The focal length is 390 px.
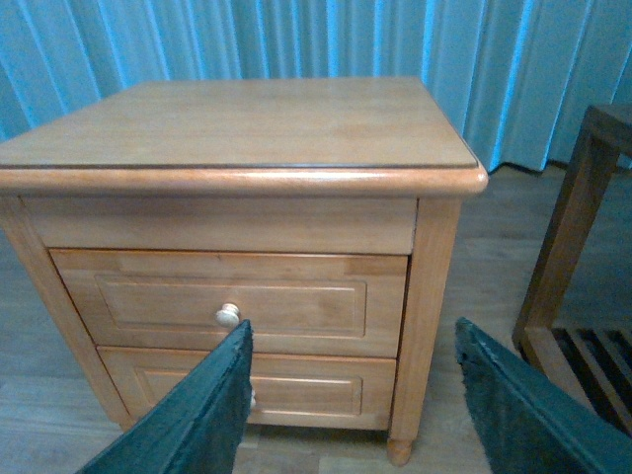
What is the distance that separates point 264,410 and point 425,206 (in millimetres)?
361

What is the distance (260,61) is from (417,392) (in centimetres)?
121.9

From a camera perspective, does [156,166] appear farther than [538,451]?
Yes

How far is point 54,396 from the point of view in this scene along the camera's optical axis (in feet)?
2.378

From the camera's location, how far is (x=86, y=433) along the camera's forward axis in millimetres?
662

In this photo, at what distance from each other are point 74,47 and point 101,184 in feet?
4.234

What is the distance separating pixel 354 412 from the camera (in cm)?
51.6

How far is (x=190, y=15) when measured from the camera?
4.145 feet

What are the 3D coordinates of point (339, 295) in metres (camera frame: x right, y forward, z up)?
(0.023, 0.404, -0.055)

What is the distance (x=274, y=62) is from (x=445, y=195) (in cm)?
120.0

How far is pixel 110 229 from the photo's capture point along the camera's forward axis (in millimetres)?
381

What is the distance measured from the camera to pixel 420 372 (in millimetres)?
460

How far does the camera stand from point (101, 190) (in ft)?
1.126

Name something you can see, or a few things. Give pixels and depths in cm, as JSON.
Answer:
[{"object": "wooden rack", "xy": [583, 197], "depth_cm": 61.0}]

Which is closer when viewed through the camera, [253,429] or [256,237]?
[256,237]

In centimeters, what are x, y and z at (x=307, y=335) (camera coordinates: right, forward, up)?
(-1.0, 44.2, -10.5)

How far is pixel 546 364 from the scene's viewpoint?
68.1 cm

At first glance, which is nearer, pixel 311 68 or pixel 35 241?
pixel 35 241
